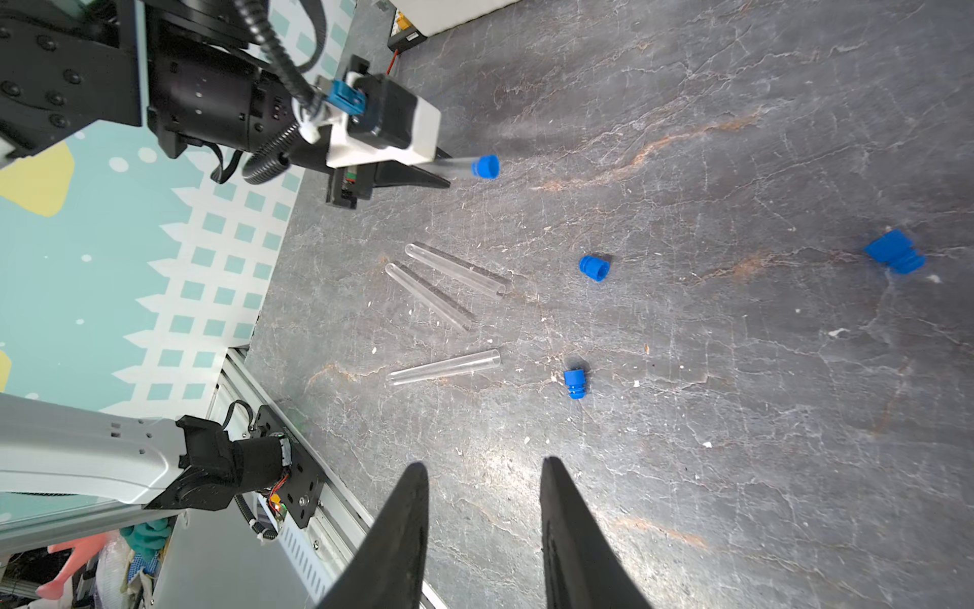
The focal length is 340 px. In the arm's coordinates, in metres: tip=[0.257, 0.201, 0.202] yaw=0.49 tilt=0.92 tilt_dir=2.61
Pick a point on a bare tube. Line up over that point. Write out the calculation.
Bare tube: pixel (482, 360)
Going straight down, the gripper lands at: (630, 436)
Error right in the image ≈ -0.124 m
Error up in the image ≈ 0.056 m
Image right, in the arm's axes = (cos(yaw), sin(yaw)) = (cos(0.49), sin(0.49)) = (0.882, 0.471)
Image up, in the arm's axes = (-sin(yaw), cos(yaw)) = (-0.471, 0.882)
Move = error right × image right + error up × image up = -0.124 × (0.882, 0.471) + 0.056 × (-0.471, 0.882) = (-0.136, -0.009) m
Goal = tip + move = (0.257, 0.201) + (-0.136, -0.009) = (0.121, 0.192) m
Length of the move = √((-0.136)² + (-0.009)²) = 0.136 m
Lined up before moving (within 0.02 m)? 0.136 ≥ 0.02, so no
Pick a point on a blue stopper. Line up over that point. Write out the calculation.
Blue stopper: pixel (593, 265)
Going straight down, the gripper lands at: (630, 436)
Error right in the image ≈ -0.010 m
Error up in the image ≈ 0.119 m
Image right, in the arm's axes = (cos(yaw), sin(yaw)) = (cos(0.49), sin(0.49)) = (0.882, 0.471)
Image up, in the arm's axes = (-sin(yaw), cos(yaw)) = (-0.471, 0.882)
Move = error right × image right + error up × image up = -0.010 × (0.882, 0.471) + 0.119 × (-0.471, 0.882) = (-0.065, 0.100) m
Goal = tip + move = (0.257, 0.201) + (-0.065, 0.100) = (0.192, 0.301) m
Length of the move = √((-0.065)² + 0.100²) = 0.119 m
Lined up before moving (within 0.02 m)? 0.119 ≥ 0.02, so no
